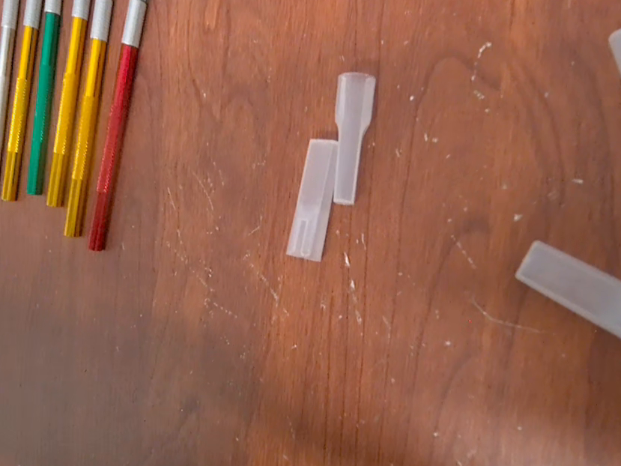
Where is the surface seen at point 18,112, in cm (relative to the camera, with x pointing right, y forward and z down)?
(-16.6, 27.8, -6.4)

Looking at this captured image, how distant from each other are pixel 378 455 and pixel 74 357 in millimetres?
167

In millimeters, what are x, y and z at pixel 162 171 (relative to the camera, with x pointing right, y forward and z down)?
(-68, 226, -26)

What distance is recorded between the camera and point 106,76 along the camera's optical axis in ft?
0.819

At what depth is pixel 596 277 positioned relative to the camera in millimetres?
138

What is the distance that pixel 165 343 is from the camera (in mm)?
219

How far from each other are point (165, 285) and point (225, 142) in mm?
66

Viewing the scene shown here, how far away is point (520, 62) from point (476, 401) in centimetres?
9.5

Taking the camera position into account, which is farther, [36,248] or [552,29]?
[36,248]

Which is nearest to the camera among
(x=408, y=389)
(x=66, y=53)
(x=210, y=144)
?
(x=408, y=389)

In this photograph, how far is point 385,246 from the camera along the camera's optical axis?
0.171m

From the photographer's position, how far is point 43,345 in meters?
0.264

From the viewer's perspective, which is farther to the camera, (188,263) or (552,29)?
(188,263)

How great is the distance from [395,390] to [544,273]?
0.188 feet

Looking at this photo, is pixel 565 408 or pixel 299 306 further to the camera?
pixel 299 306

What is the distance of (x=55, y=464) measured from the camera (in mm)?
254

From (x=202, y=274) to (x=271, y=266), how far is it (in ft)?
0.116

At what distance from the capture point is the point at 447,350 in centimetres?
15.9

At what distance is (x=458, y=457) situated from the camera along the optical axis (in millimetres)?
155

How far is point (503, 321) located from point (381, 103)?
0.252ft

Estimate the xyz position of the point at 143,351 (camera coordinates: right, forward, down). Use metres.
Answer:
(-0.077, 0.226, 0.051)

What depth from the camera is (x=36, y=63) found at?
281 millimetres

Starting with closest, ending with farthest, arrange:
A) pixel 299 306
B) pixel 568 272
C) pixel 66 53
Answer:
1. pixel 568 272
2. pixel 299 306
3. pixel 66 53
